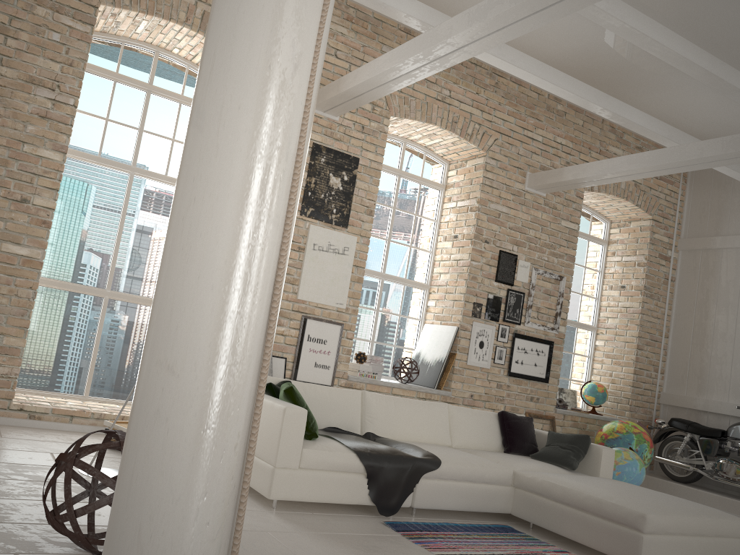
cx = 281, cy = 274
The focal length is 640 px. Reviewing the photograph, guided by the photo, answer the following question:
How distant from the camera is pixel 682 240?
368 inches

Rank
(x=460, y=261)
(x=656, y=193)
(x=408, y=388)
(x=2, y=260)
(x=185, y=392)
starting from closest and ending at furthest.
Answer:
(x=185, y=392) → (x=2, y=260) → (x=408, y=388) → (x=460, y=261) → (x=656, y=193)

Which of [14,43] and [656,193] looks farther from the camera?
[656,193]

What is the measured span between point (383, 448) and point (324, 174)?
3133mm

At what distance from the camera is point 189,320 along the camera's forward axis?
1113 mm

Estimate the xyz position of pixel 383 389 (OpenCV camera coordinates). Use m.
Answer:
(1.12, 1.26, 7.04)

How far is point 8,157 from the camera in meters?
5.37

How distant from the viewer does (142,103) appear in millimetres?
6592

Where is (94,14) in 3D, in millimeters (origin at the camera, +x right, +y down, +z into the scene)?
(-1657, -2306, 5712)

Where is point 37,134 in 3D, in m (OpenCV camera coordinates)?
(-2.07, -1.19, 5.48)

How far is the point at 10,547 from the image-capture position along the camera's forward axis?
9.12 ft

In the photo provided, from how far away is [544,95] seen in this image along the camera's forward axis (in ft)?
26.9

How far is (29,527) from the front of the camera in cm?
305

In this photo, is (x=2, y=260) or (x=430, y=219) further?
(x=430, y=219)

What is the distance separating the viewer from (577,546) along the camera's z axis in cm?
464

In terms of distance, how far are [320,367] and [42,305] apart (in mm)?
2819

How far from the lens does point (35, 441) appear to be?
192 inches

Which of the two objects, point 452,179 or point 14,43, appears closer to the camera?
point 14,43

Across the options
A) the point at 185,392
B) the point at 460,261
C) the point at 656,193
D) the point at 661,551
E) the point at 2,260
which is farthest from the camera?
the point at 656,193

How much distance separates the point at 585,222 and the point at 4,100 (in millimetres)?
8016

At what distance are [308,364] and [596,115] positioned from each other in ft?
17.6

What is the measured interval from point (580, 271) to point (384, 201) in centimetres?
361

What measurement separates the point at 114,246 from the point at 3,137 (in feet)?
4.98
